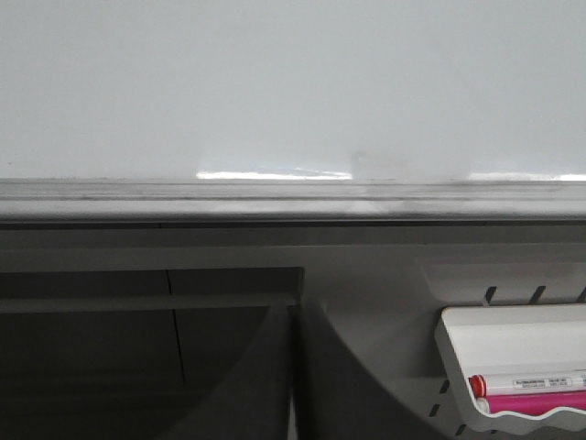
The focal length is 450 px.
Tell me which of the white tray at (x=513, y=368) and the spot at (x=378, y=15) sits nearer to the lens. spot at (x=378, y=15)
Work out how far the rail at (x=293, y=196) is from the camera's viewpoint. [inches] 9.1
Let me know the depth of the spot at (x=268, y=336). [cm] 9.2
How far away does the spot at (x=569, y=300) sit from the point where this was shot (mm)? 370
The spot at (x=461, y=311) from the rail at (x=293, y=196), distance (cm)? 20.8
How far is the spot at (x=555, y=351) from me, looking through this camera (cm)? 34.8
